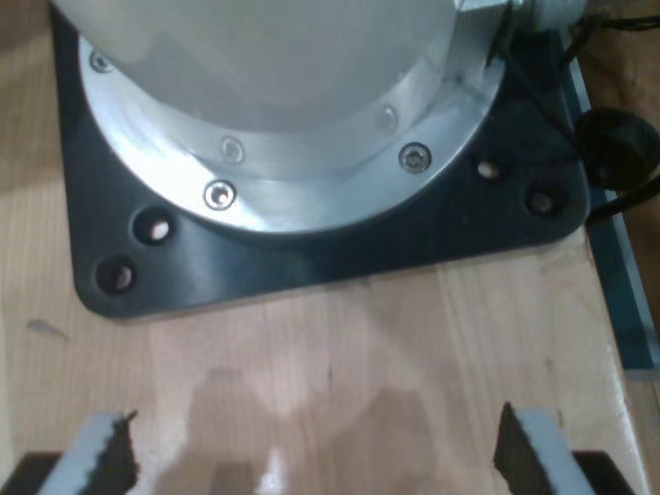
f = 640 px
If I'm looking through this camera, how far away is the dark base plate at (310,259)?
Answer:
approx. 17.9 centimeters
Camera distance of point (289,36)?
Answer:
approx. 11.1 centimeters
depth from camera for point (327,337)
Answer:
approx. 17.8 centimeters
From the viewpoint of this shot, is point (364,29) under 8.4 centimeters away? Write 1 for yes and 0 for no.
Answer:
0
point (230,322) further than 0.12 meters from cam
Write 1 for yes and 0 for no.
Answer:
1
